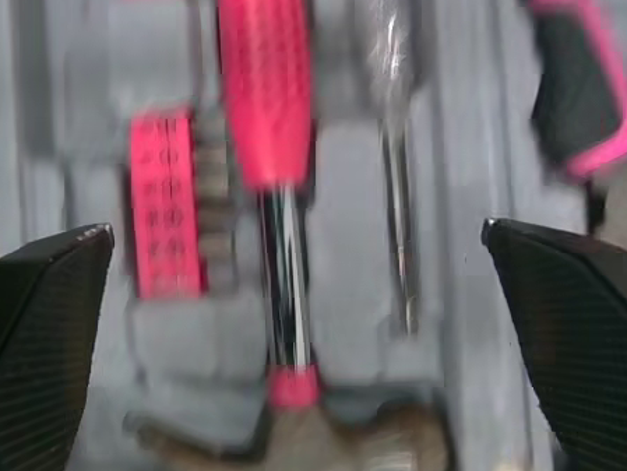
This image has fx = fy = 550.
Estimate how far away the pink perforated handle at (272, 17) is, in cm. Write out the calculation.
Actual span ≈ 2.1 cm
Edge pixels: (220, 22), (305, 15)
Span in pixels = √((305 - 220)² + (22 - 15)²) = 85 px
Depth = focal length · actual span / span in pixels = 550 · 2.1 / 85 = 13.6 cm
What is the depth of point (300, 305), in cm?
13.8
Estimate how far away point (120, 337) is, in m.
0.14
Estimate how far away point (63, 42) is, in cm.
14.7
